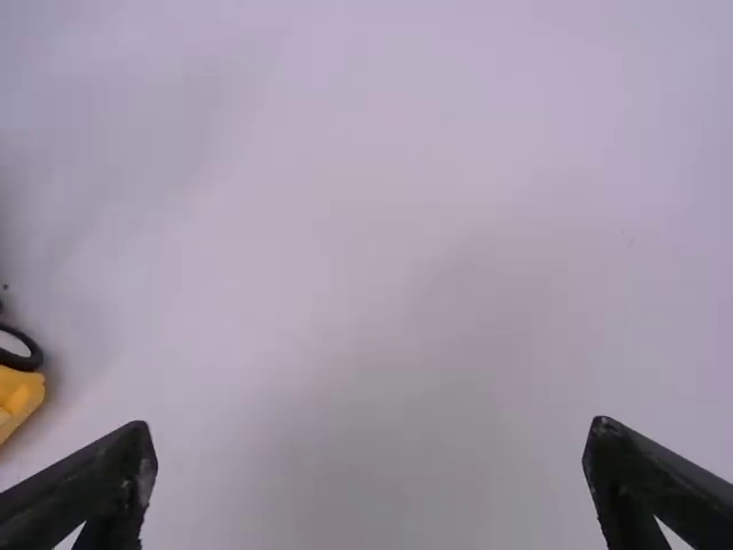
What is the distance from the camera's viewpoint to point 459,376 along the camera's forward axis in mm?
184

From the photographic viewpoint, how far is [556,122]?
0.678ft

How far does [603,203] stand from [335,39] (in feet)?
0.475

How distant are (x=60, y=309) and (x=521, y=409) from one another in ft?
0.635

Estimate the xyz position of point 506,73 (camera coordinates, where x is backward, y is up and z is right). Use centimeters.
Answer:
(-21.1, 9.7, 6.5)

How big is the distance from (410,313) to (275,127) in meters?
0.102

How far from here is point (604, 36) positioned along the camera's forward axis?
0.216 meters

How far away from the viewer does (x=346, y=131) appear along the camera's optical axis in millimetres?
202

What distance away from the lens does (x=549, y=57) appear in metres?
0.213

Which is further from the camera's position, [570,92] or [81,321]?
[570,92]

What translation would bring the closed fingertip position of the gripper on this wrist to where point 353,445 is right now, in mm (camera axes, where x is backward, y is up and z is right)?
(-82, -30, -6)

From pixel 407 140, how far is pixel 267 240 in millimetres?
77

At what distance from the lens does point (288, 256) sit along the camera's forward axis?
191mm

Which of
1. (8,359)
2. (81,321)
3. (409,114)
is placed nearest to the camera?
(8,359)

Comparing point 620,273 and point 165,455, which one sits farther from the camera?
point 620,273

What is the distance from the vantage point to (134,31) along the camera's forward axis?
0.208 meters

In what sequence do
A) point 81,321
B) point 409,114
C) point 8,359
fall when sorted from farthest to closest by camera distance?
point 409,114 → point 81,321 → point 8,359

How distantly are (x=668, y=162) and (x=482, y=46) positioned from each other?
0.333ft

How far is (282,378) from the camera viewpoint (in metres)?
0.181

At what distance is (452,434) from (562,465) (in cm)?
4.6

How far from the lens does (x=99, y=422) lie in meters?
0.176

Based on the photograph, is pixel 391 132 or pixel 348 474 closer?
pixel 348 474

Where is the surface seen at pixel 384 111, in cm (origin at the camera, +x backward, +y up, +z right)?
(-20.5, 7.7, 0.7)

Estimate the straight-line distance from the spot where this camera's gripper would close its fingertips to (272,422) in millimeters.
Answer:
94

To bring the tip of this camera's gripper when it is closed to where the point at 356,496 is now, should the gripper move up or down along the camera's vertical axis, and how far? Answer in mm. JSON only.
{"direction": "down", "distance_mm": 49}

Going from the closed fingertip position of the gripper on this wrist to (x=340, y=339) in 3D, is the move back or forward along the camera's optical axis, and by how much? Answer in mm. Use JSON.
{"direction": "forward", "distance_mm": 90}

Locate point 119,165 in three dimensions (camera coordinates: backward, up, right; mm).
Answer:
(-196, 50, -109)
